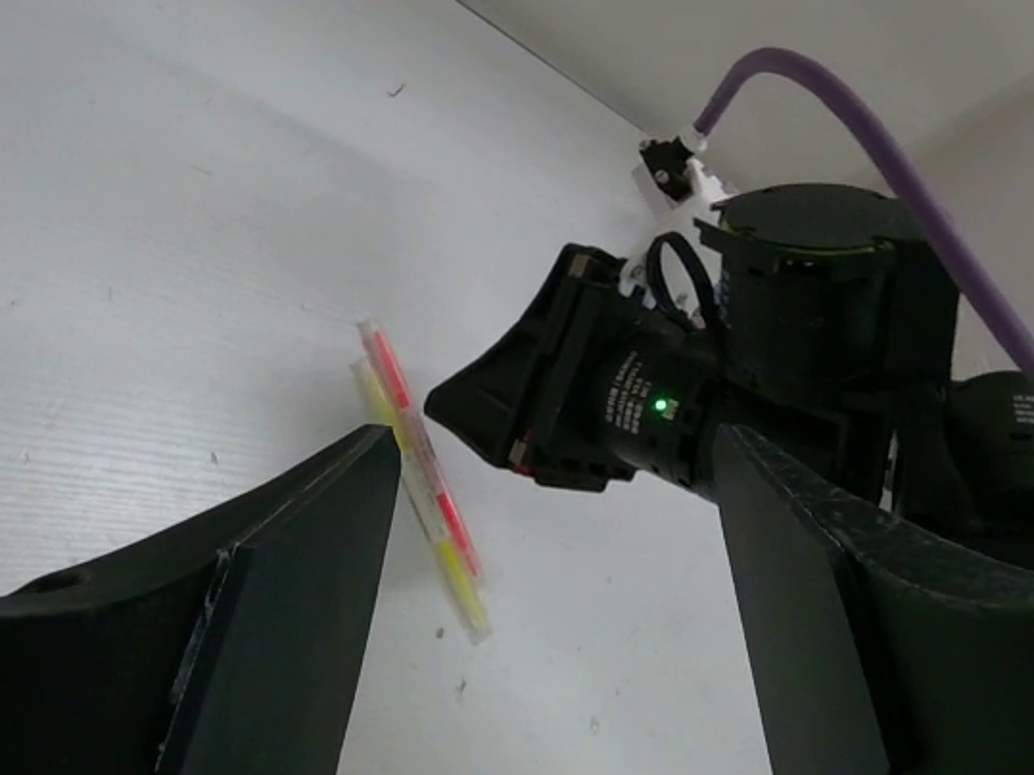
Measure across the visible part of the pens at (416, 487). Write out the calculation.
True span ≈ 15.3 cm
Endpoints: (358, 361), (485, 638)
Apparent span = √((485 − 358)² + (638 − 361)²) = 305 px
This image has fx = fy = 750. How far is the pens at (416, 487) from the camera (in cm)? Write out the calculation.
Depth = focal length × true span / apparent span = 750 × 15.3 / 305 = 37.6 cm
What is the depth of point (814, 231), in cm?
21.5
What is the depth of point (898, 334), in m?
0.219
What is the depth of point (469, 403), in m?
0.345
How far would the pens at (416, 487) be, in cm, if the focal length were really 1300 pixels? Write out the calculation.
Depth = focal length × true span / apparent span = 1300 × 15.3 / 305 = 65.2 cm
